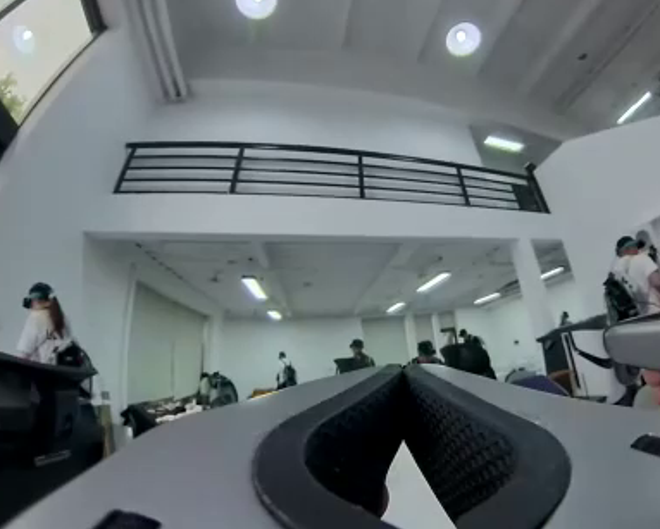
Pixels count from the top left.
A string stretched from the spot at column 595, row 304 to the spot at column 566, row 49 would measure 4.9 m.
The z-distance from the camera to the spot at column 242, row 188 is 2.9 m.
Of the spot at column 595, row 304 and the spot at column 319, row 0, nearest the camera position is the spot at column 595, row 304.
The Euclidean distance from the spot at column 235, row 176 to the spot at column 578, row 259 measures 4.6 m.
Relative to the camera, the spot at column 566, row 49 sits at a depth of 2.6 m.
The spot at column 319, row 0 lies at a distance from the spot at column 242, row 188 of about 3.1 m.
